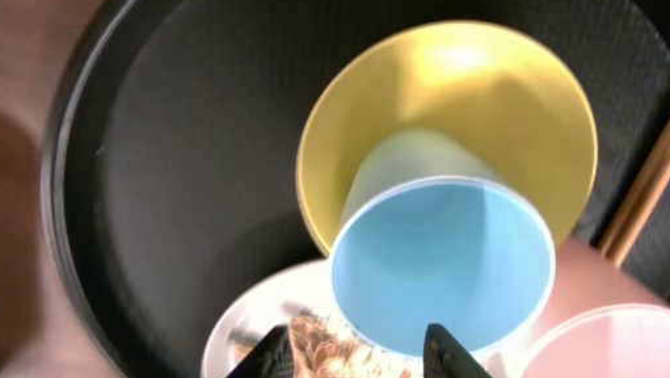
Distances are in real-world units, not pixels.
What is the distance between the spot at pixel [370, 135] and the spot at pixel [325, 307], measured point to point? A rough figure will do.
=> roughly 11 centimetres
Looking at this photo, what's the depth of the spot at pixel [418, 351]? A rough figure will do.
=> roughly 16 centimetres
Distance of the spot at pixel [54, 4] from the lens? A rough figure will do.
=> roughly 20 centimetres
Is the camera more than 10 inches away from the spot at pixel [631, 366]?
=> no
